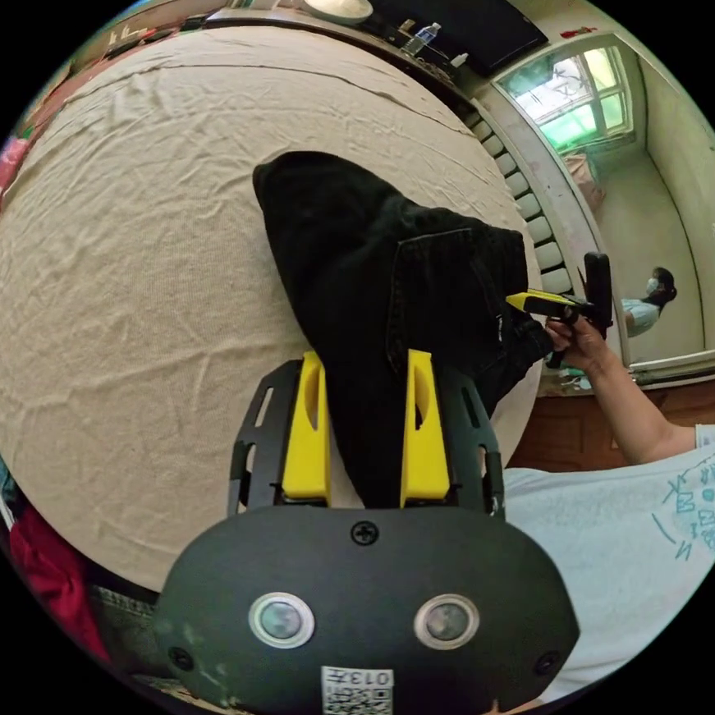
By my estimate, pixel 499,414 is thirty-eight centimetres from the camera.
The direct distance between pixel 428,157 and pixel 488,182 works out to thirty-three centimetres.
Of pixel 471,196 and pixel 167,273, the more remote from the camera is pixel 471,196.
Of pixel 217,332 and pixel 547,406, the camera is closer to pixel 217,332.
